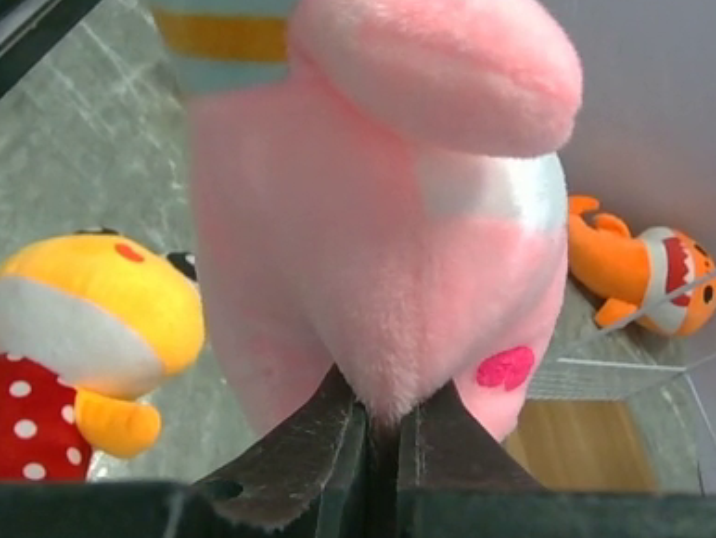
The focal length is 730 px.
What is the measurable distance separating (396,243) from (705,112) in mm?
712

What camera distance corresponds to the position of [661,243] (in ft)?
2.459

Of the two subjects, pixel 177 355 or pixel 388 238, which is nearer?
pixel 388 238

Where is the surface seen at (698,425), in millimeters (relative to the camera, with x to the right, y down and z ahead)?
(372, 172, 767)

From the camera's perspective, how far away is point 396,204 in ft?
0.343

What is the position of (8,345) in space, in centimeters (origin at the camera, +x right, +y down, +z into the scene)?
(-16.0, 3.5, 34.9)

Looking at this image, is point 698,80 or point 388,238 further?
point 698,80

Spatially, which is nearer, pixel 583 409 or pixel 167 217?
pixel 167 217

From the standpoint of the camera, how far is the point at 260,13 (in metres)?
0.111

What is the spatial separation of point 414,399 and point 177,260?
0.326 meters

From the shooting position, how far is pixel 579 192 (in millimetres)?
810

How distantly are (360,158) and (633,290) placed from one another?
2.262 ft

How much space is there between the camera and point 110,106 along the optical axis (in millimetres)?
525

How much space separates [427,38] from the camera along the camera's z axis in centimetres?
9.1

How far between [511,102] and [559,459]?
556 mm

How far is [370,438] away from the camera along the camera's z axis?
0.319ft

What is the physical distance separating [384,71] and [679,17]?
0.658 metres

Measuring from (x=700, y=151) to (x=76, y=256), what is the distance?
63.6cm

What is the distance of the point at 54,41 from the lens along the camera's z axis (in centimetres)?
52.6

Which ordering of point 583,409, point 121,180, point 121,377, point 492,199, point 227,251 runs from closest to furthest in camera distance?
point 492,199, point 227,251, point 121,377, point 121,180, point 583,409

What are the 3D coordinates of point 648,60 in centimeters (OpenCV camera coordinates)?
(28.1, -20.3, 68.3)

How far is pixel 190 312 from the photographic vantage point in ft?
1.262

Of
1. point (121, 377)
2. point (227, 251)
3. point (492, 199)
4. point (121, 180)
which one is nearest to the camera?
point (492, 199)
